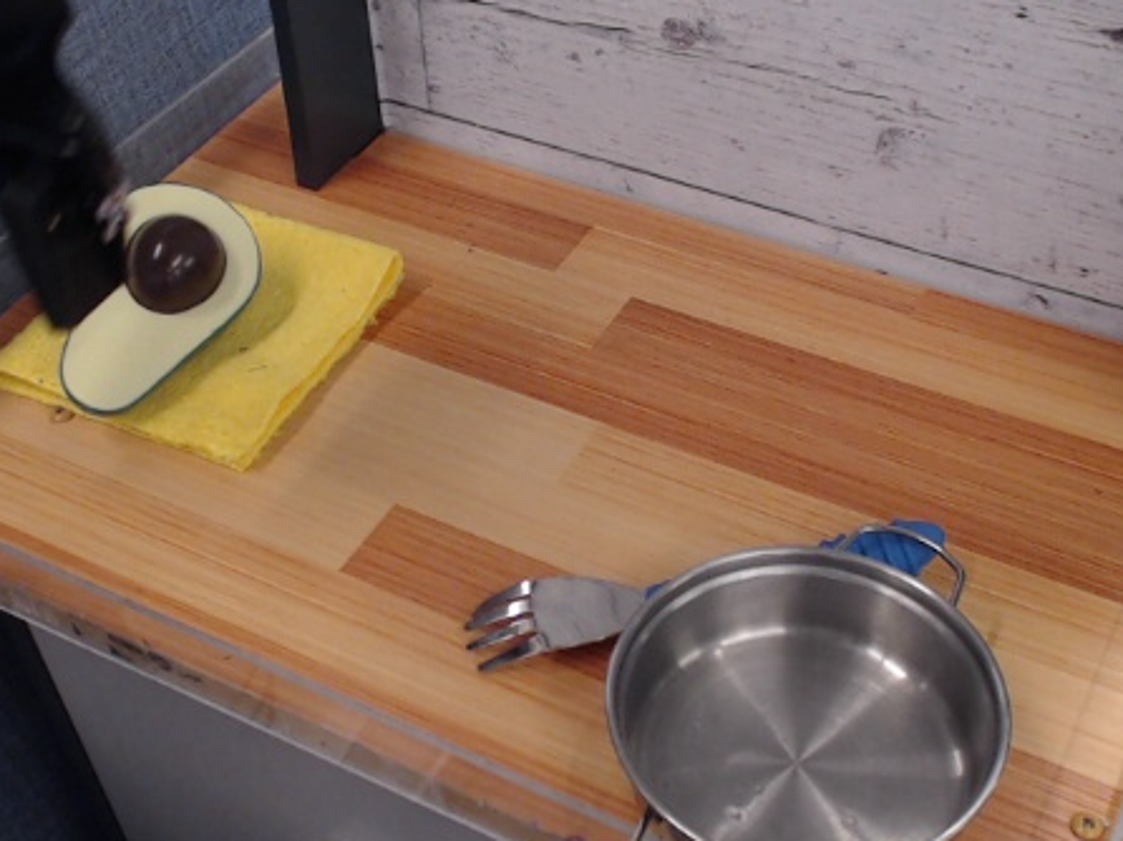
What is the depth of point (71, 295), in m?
0.39
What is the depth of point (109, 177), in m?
0.38
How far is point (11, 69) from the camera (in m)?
0.36
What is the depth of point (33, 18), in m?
0.37
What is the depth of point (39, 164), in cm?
36.0
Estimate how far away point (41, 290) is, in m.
0.39
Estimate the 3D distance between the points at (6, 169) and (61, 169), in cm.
1.9
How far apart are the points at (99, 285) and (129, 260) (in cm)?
1.1
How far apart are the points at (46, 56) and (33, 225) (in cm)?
4.2
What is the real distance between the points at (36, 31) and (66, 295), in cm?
6.4
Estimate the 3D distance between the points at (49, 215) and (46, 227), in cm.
0.3
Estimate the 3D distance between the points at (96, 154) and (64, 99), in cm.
1.6
